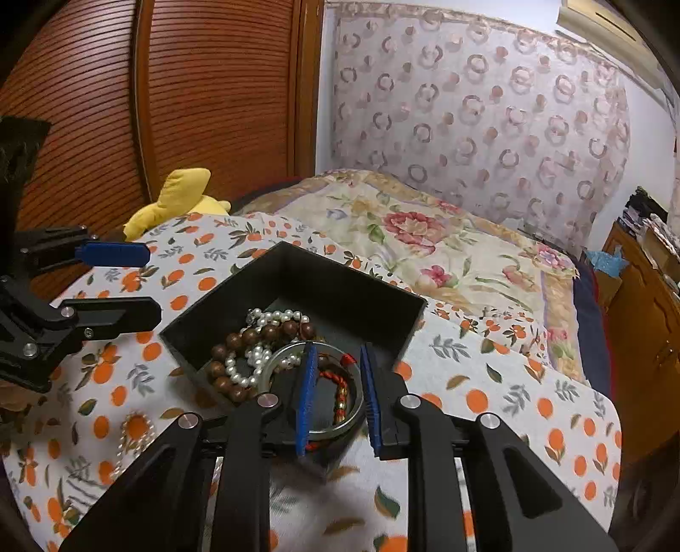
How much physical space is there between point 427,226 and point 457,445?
1011 mm

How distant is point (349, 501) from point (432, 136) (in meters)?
1.99

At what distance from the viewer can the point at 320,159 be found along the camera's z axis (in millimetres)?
2074

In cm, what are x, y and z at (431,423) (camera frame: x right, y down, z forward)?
(2.7, 4.0, 6.6)

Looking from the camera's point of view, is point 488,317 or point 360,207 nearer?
point 488,317

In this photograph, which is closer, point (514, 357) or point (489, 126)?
point (514, 357)

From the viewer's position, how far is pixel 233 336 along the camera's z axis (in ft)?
0.60

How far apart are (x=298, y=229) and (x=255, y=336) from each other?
1.683ft

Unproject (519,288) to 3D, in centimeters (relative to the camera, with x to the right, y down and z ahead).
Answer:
(60.9, 0.8, 72.7)

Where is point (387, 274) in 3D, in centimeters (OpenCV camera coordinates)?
(13.1, -3.2, 69.6)

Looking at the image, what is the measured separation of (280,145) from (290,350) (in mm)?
1159

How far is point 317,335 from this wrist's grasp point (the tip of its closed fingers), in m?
0.09

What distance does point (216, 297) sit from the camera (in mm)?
170

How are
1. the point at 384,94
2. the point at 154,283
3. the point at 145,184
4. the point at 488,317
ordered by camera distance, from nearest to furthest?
the point at 154,283
the point at 488,317
the point at 145,184
the point at 384,94

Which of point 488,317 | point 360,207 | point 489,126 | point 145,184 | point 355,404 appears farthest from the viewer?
point 489,126

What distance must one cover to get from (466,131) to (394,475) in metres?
1.94

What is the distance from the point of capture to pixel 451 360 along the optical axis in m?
0.20

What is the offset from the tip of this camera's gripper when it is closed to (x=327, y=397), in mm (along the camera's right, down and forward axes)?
(-9, 41, 43)

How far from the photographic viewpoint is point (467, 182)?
1.63m

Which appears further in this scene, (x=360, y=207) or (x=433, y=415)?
(x=360, y=207)

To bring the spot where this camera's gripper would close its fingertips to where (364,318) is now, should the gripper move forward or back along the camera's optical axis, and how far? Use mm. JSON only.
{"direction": "forward", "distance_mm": 72}

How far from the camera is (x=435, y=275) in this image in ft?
2.43

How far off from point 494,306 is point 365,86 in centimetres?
183.6

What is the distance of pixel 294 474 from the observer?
13.0cm

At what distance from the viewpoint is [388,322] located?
0.19 m

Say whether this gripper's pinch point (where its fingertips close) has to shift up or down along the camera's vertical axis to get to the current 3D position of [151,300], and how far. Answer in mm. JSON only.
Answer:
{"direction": "up", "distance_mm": 30}

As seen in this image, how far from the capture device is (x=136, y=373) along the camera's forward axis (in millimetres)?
165
